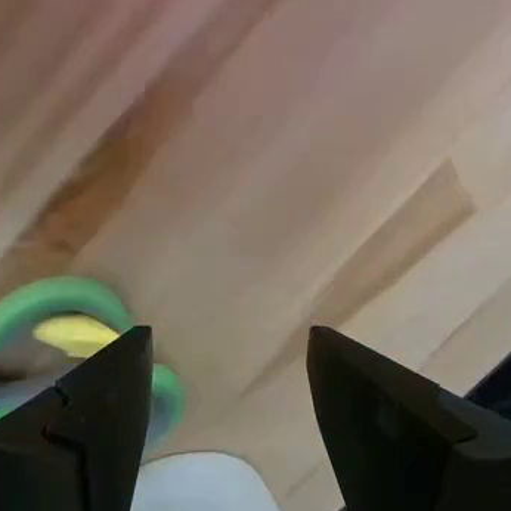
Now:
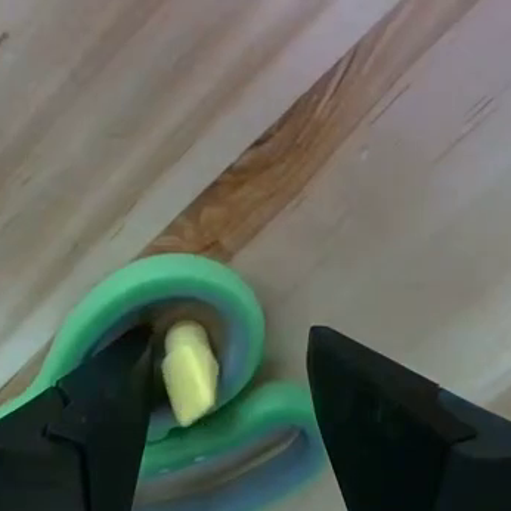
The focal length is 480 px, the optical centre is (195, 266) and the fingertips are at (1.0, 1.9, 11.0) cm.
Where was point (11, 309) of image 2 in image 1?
out of view
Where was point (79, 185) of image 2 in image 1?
out of view
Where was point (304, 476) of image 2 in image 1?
[164, 431]
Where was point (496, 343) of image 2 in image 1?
[292, 289]
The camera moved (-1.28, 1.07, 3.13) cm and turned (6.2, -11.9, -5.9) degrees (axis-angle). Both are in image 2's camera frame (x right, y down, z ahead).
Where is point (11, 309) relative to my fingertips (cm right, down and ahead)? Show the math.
Match in image 1: out of view, so can't triangulate
Depth ≈ 10.8 cm
Right of the camera = (x - centre x) × depth / focal length = (11 - 195) × 10.8 / 480 = -4.1 cm
Down from the camera = (y - centre y) × depth / focal length = (309 - 266) × 10.8 / 480 = 1.0 cm
Offset = (right, down, depth) - fingertips = (-4.1, 1.0, 10.8) - (1.0, 1.9, 11.0) = (-5.1, -0.9, -0.2) cm
Would closing now pinch that exact spot? no
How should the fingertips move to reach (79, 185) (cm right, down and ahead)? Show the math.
Match in image 1: out of view, so can't triangulate
Depth ≈ 9.8 cm
Right of the camera = (x - centre x) × depth / focal length = (79 - 195) × 9.8 / 480 = -2.4 cm
Down from the camera = (y - centre y) × depth / focal length = (185 - 266) × 9.8 / 480 = -1.7 cm
Offset = (right, down, depth) - fingertips = (-2.4, -1.7, 9.8) - (1.0, 1.9, 11.0) = (-3.4, -3.6, -1.2) cm
Would closing now pinch that exact spot? no
